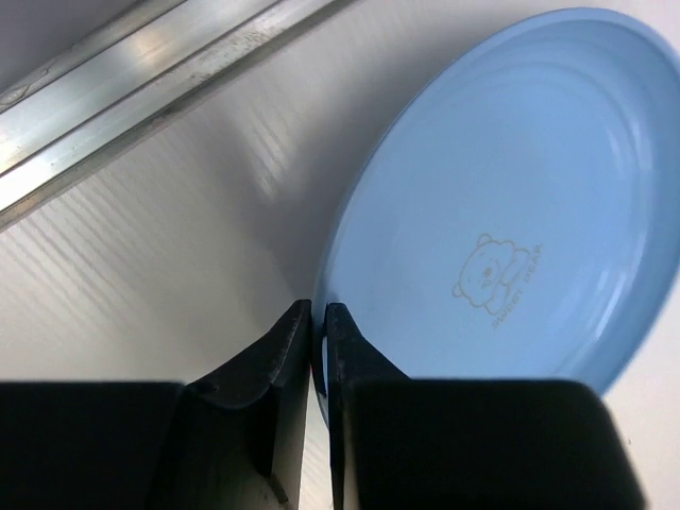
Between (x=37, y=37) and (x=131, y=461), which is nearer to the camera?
(x=131, y=461)

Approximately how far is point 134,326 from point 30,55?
0.093 m

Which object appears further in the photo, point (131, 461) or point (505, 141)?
point (505, 141)

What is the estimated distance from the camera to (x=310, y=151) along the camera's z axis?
155 mm

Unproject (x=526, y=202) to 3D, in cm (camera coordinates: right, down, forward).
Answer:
(8.3, -2.6, 18.0)

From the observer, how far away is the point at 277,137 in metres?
0.150

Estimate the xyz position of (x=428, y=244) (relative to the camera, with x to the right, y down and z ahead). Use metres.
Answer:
(0.038, -0.007, 0.169)

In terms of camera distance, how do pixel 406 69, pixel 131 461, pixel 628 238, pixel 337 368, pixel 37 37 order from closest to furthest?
pixel 131 461
pixel 337 368
pixel 37 37
pixel 406 69
pixel 628 238

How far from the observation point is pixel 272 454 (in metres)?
0.077

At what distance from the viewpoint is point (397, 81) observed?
157mm

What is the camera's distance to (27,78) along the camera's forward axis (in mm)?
127

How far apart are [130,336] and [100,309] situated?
15mm

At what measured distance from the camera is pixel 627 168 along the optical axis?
19.3cm

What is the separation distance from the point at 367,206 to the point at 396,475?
0.123m

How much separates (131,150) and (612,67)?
18.5 cm

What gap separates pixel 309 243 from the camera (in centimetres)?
16.7

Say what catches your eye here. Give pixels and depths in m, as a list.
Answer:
- blue plate [510, 213]: 0.179 m

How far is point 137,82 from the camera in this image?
136 mm
